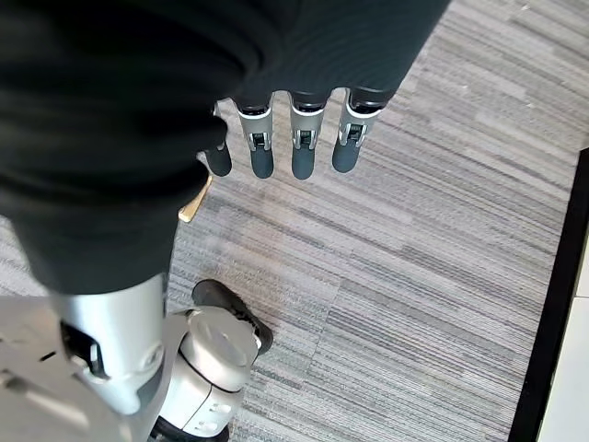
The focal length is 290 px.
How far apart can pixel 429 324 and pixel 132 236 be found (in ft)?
2.072

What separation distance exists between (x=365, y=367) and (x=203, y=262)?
1.222 ft

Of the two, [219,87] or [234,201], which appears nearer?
[219,87]

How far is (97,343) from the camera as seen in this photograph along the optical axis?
0.093 meters

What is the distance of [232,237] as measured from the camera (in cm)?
57.1

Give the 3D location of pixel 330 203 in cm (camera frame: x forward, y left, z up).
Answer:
(59.1, -10.3, 6.3)

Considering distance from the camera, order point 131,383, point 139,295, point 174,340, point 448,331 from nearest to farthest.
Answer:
point 139,295
point 131,383
point 174,340
point 448,331

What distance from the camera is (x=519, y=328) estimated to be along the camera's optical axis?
0.584 meters

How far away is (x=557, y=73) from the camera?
0.658 m

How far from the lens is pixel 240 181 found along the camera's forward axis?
582mm

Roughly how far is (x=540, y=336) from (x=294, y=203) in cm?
56.1

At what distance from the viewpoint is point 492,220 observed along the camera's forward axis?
0.604 m

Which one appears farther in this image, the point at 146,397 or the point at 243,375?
the point at 243,375

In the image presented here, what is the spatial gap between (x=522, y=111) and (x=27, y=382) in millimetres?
883

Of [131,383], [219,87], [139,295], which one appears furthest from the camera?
[131,383]

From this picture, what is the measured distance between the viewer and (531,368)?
57.1 centimetres

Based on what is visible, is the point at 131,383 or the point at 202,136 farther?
the point at 131,383

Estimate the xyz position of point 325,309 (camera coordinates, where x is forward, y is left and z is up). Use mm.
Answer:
(568, -87, -147)

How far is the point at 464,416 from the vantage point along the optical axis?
0.560 m

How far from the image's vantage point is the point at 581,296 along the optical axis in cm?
57.1

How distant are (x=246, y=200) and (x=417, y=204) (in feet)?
1.153

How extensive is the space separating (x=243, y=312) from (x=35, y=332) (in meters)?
0.391

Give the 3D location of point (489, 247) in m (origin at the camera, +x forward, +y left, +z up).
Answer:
(0.598, -0.428, -0.025)
